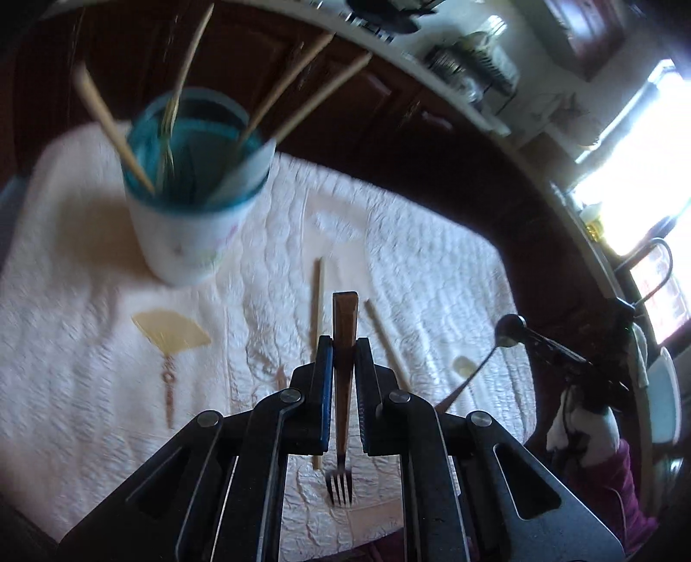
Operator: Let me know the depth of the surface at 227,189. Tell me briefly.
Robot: About 7.2 inches from the camera.
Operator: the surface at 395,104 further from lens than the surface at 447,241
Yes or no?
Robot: Yes.
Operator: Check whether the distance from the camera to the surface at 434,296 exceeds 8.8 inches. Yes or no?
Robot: Yes.
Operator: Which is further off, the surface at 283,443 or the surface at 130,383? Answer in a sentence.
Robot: The surface at 130,383 is deeper.
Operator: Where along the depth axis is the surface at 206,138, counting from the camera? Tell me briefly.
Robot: 7.6 inches or so.
